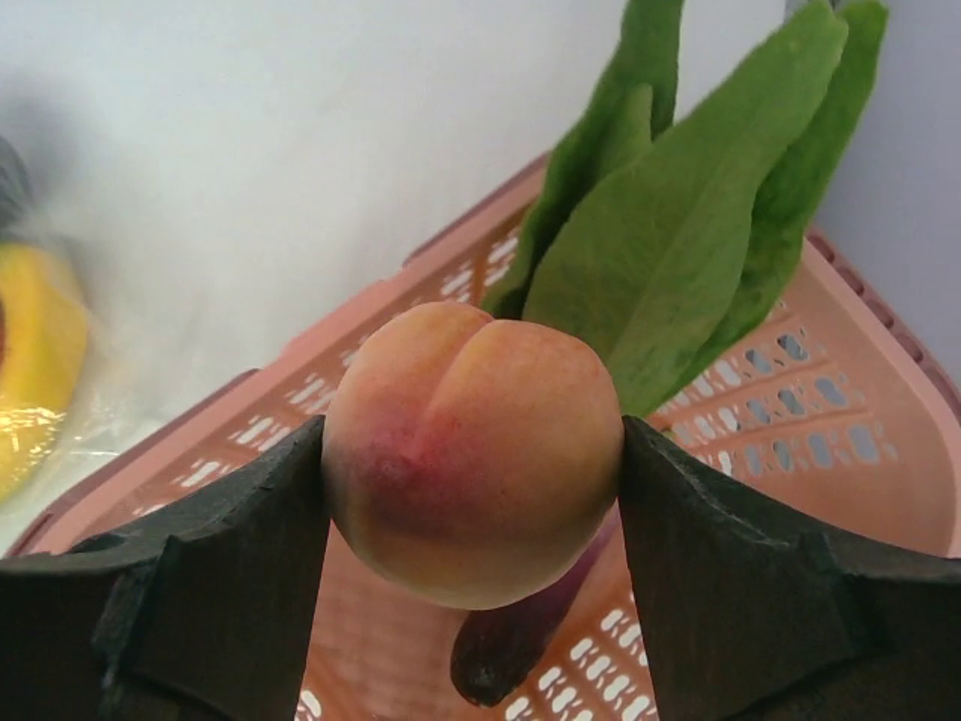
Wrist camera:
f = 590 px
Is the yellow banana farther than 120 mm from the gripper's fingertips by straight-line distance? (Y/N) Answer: Y
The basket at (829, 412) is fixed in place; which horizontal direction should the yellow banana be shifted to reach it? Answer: right
